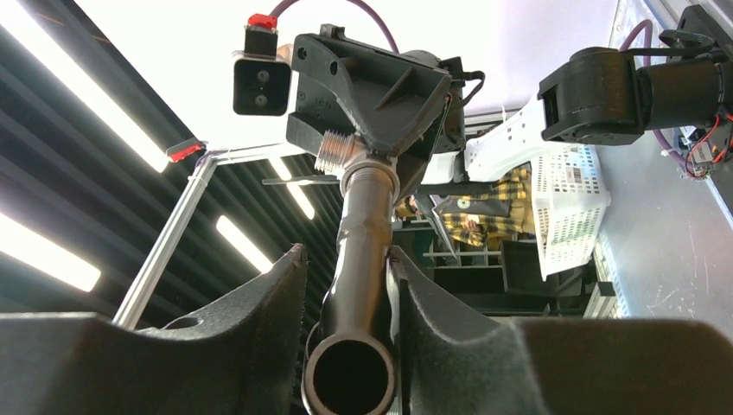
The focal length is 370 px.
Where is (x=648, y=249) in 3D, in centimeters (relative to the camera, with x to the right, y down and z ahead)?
(41.5, 6.4, 53.5)

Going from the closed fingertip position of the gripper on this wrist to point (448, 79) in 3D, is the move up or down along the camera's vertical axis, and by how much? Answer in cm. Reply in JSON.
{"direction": "up", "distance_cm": 9.0}

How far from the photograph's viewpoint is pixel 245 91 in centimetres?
26.5

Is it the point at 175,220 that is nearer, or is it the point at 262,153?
the point at 175,220

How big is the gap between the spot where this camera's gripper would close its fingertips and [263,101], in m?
0.17

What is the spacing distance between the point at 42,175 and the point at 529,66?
2.26 m

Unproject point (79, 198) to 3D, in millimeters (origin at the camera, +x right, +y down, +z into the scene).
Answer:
(-1553, -38, 2018)

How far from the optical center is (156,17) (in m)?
0.71

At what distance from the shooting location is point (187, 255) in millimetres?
2675

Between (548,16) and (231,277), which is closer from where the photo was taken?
(548,16)

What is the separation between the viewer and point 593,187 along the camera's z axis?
2.245 ft

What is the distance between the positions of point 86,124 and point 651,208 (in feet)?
8.14

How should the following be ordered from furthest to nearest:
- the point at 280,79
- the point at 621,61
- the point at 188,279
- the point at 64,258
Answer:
the point at 188,279 → the point at 64,258 → the point at 621,61 → the point at 280,79

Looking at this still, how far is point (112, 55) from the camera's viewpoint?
209.7 centimetres

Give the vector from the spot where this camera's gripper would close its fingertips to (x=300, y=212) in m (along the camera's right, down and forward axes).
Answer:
(-0.647, 0.052, 3.729)

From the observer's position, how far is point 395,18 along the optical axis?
25.34 inches

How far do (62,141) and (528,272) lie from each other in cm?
330.0

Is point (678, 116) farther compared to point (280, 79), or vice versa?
point (678, 116)

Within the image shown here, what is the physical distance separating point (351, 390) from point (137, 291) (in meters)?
0.82

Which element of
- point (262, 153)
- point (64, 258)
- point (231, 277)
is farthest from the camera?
point (231, 277)

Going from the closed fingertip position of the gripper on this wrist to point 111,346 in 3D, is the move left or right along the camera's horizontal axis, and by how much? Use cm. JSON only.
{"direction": "left", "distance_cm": 2.0}

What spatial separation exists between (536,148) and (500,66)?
0.32 meters

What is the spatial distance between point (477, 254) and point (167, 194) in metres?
3.51

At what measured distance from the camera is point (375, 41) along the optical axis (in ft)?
2.24

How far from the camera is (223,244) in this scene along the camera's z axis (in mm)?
2963

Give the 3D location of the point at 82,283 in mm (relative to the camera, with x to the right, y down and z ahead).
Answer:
(-1562, 433, 2048)

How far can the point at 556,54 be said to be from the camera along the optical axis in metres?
0.66
